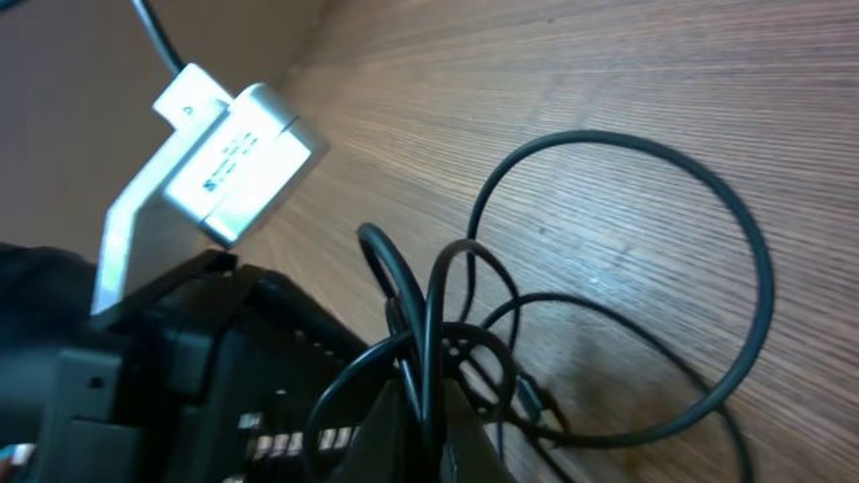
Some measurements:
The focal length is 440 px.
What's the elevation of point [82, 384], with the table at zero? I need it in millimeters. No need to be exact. 167
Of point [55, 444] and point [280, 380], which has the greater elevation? point [55, 444]
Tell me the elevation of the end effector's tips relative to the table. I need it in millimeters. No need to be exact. 114
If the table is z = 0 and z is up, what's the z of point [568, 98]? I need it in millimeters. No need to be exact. 0
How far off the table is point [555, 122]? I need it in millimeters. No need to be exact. 0
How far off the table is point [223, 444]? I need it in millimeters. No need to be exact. 128
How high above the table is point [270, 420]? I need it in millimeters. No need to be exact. 119
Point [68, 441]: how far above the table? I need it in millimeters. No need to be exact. 163
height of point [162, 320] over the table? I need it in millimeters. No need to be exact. 155
